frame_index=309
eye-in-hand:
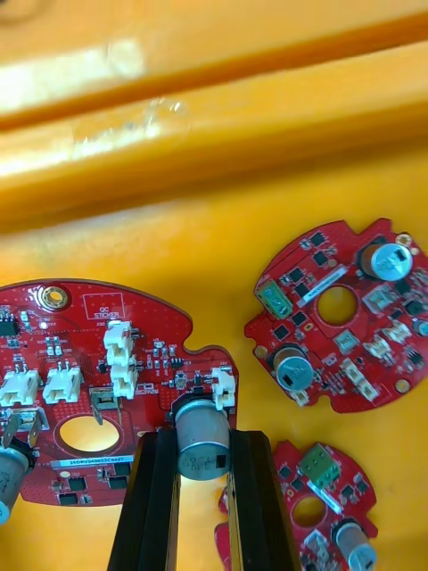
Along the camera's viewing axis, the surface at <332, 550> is 0.192 m out.
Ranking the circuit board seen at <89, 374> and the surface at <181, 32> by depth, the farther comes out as the circuit board seen at <89, 374>.
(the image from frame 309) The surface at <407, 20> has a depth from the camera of 0.090 m.
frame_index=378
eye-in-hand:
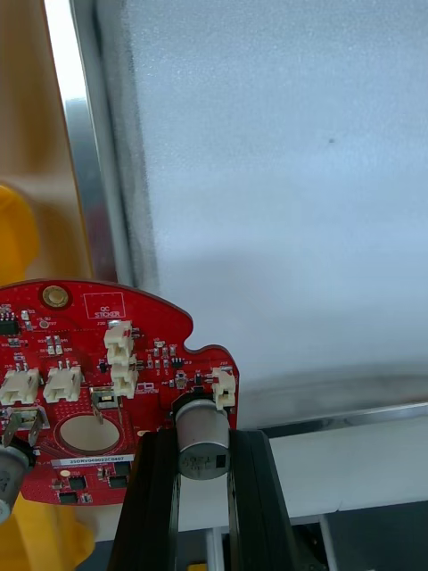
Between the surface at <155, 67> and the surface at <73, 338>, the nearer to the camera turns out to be the surface at <73, 338>.
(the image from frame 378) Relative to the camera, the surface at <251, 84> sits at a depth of 0.166 m.
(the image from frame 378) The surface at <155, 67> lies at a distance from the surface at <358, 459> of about 0.298 m.
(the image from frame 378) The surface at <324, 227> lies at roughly 0.196 m from the camera.
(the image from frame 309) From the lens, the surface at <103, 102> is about 0.094 m away.
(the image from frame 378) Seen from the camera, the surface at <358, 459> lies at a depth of 0.270 m.
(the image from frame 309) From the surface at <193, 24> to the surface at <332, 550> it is 0.251 m.
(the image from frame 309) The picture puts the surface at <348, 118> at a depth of 0.096 m.
